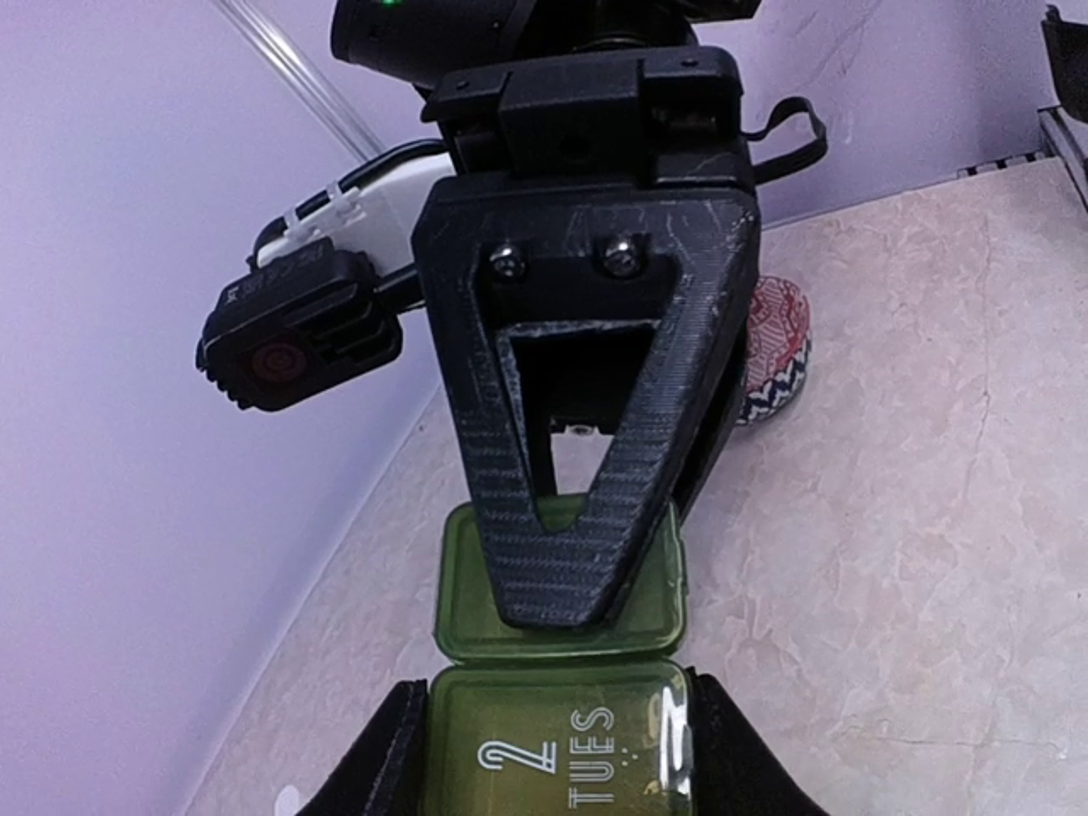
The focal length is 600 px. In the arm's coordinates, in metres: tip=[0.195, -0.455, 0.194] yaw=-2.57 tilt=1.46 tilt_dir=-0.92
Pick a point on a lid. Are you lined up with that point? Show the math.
Lid: at (553, 740)
Where the gripper would land if lowered vertically: (553, 706)
Offset right in the picture ≈ 0.005 m
Offset up in the picture ≈ -0.012 m
Picture right, in the arm's axes = (cos(yaw), sin(yaw)) = (cos(-2.57), sin(-2.57)) = (-0.841, -0.541)
Picture up, in the arm's axes = (-sin(yaw), cos(yaw)) = (0.541, -0.841)
Move = offset right × picture right + offset up × picture up = 0.005 × (-0.841, -0.541) + (-0.012) × (0.541, -0.841) = (-0.011, 0.007) m
Goal = tip + move = (0.195, -0.455) + (-0.011, 0.007) = (0.184, -0.448) m
Length of the move = √((-0.011)² + 0.007²) = 0.013 m
Lined up (within 0.02 m)? 0.013 < 0.02, so yes
